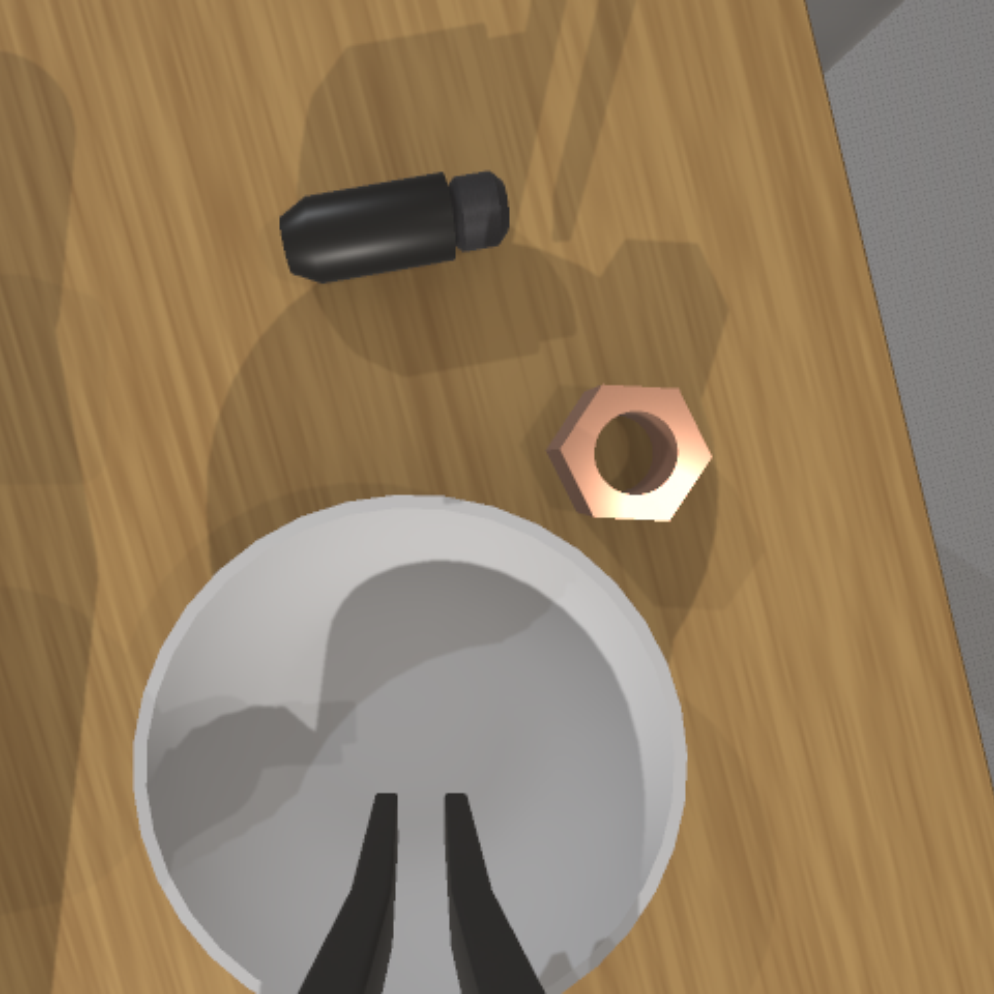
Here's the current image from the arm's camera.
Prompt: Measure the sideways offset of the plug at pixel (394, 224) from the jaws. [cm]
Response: left 0.6 cm

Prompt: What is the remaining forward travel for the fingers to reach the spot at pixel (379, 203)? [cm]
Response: 4.1 cm

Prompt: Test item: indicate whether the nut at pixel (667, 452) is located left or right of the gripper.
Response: right

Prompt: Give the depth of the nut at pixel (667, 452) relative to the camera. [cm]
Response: 17.8 cm

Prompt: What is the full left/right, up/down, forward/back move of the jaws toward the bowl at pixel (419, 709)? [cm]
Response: left 0.0 cm, up 0.1 cm, forward 5.2 cm

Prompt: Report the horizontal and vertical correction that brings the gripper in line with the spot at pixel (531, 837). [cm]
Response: right 2.9 cm, down 3.2 cm

